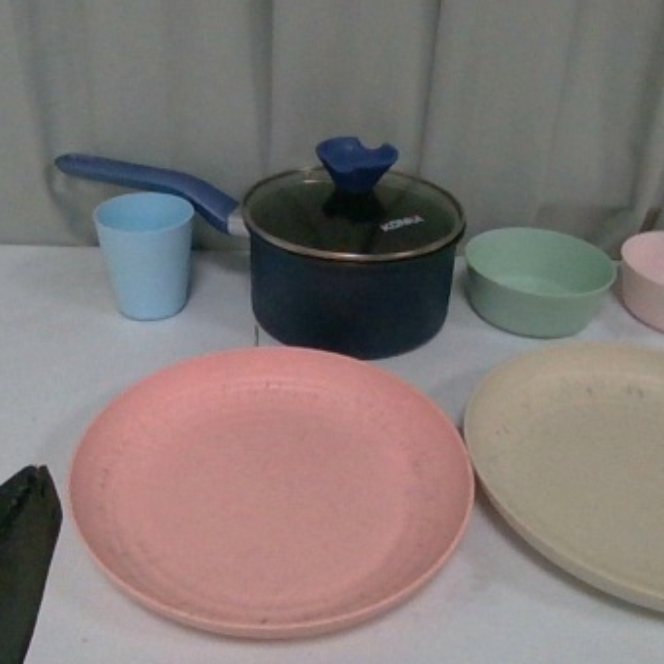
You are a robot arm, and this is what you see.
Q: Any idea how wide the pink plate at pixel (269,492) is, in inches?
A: Roughly 8.7 inches.
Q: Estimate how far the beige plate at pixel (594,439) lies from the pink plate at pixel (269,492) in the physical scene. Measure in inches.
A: Estimated: 8.4 inches.
